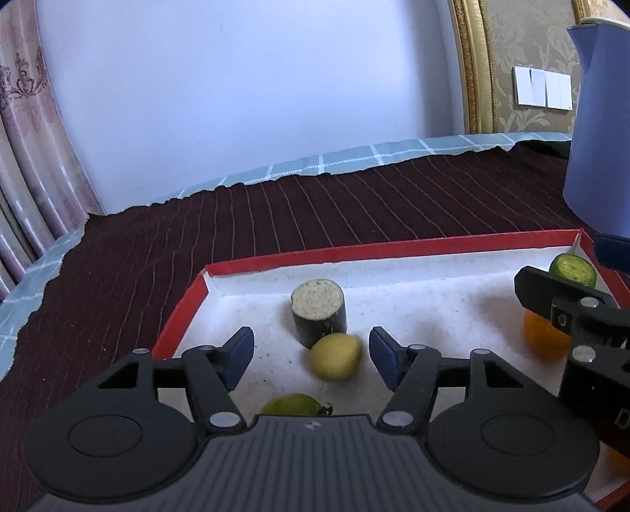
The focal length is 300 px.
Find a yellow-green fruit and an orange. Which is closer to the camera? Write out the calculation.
Yellow-green fruit: at (333, 358), depth ~ 15.3 cm
Orange: at (550, 344), depth ~ 12.0 cm
Comparison: 12.0 < 15.3
Closer: orange
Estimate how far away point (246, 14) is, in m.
0.499
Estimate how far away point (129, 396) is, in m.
0.062
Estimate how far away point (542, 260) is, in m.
0.179
